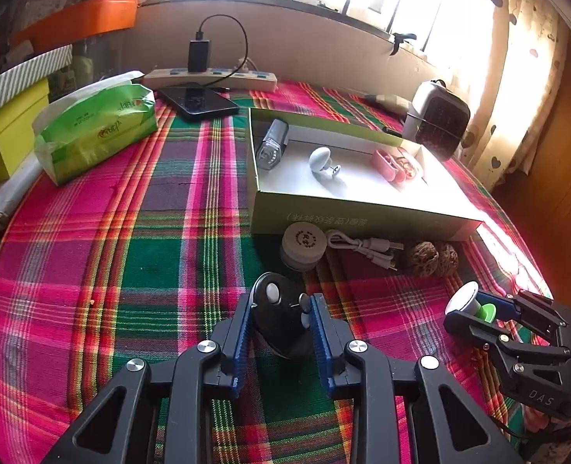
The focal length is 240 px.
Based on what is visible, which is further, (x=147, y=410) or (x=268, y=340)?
(x=268, y=340)

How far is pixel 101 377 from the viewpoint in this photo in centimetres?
7.8

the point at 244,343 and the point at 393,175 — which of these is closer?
the point at 244,343

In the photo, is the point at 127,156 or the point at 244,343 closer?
the point at 244,343

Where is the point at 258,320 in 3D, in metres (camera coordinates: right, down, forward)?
(-0.011, 0.037, 0.096)

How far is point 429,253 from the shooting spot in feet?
0.506

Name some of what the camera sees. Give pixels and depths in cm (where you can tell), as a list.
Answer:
- bike light (272, 149): 19.4 cm
- white cable (363, 248)
- round grey tin (303, 246): 14.1 cm
- white knob (322, 160): 21.1 cm
- black round gadget (281, 321): 10.3 cm
- green-and-white spool (472, 306): 12.6 cm

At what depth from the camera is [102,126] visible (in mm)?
164

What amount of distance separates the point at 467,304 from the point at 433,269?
0.041 metres

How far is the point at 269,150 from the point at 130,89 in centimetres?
18.2

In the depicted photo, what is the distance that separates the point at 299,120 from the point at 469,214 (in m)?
0.219

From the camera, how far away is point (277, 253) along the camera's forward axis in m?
0.156

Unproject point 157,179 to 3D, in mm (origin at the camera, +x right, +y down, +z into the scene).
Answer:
(-107, -45, 179)

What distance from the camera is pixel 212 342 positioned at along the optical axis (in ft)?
0.255

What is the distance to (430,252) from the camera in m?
0.154

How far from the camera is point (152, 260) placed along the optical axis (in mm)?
131

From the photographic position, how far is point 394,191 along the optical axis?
0.243 m

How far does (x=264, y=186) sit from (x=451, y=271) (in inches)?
6.80
